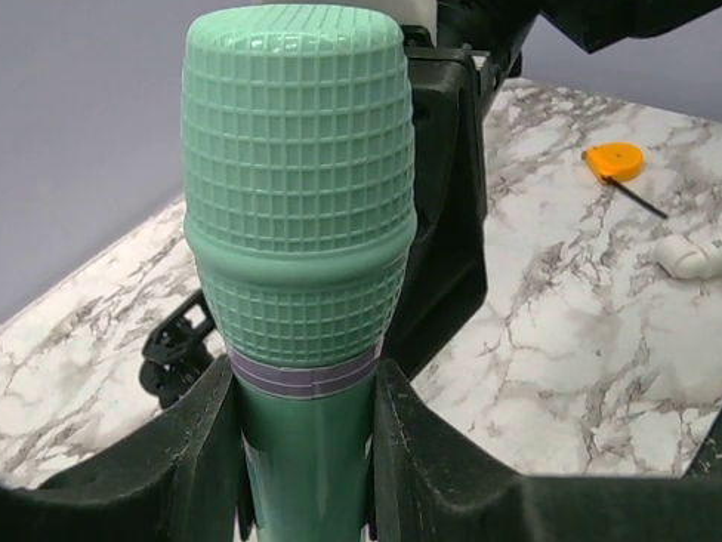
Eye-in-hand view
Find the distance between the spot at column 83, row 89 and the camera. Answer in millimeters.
The spot at column 83, row 89 sits about 700mm away.
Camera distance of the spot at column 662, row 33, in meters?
I'd say 0.238m.
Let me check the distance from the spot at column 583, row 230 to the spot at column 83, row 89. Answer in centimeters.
Approximately 61.7cm.
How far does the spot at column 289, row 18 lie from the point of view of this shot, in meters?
It's 0.098m away.
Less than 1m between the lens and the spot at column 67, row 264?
yes
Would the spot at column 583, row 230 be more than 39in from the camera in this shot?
no
